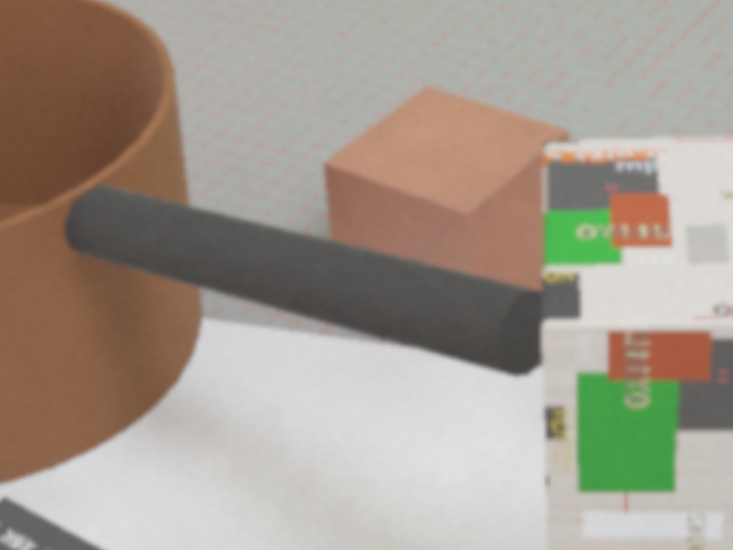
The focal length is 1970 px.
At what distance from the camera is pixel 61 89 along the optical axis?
715mm

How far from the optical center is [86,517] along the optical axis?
23.93 inches

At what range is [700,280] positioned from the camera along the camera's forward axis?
352 millimetres

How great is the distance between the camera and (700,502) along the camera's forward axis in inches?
14.43

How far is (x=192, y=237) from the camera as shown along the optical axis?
1.793 ft

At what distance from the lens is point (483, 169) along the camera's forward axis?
2.117ft
